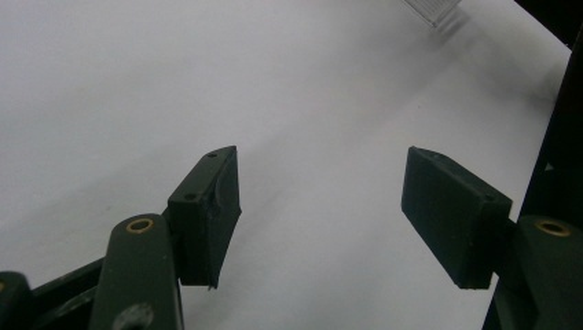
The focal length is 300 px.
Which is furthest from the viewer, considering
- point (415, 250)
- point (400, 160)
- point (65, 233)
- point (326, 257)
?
point (400, 160)

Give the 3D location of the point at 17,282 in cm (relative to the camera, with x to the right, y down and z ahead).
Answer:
(-4.9, 2.1, 5.4)

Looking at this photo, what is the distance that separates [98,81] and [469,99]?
0.30m

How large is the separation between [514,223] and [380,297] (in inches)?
4.29

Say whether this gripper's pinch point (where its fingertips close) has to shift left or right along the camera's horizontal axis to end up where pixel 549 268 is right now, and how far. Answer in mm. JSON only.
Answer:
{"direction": "right", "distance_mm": 38}

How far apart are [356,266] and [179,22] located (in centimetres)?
18.9

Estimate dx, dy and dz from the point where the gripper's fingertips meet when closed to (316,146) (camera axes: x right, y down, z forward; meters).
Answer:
(0.006, -0.014, 0.081)

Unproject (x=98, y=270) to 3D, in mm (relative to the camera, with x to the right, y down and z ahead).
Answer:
(-41, 23, 64)

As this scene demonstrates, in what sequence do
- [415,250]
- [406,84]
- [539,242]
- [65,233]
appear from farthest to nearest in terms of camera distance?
[406,84]
[415,250]
[65,233]
[539,242]

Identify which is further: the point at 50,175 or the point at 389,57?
the point at 389,57

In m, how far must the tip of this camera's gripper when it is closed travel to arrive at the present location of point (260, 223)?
0.06

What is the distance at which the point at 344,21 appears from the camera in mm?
265

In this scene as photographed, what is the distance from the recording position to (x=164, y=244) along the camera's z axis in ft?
0.20

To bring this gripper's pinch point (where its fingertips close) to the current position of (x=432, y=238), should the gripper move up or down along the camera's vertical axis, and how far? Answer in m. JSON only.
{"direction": "down", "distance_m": 0.020}

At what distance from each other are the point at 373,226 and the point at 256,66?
0.13 meters

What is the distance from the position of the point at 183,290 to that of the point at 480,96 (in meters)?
0.31

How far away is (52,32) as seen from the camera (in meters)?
0.16

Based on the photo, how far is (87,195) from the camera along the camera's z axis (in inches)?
5.27

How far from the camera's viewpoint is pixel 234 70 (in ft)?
0.64

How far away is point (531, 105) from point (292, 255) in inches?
13.01

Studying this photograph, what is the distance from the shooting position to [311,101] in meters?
0.21

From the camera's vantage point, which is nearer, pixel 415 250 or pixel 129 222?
pixel 129 222

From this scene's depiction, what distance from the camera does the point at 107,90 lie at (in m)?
0.16

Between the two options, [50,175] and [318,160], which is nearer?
[50,175]

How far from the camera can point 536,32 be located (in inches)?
16.41

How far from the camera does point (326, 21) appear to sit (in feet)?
0.84

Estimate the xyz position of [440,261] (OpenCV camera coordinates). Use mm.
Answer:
(43, 28, 85)
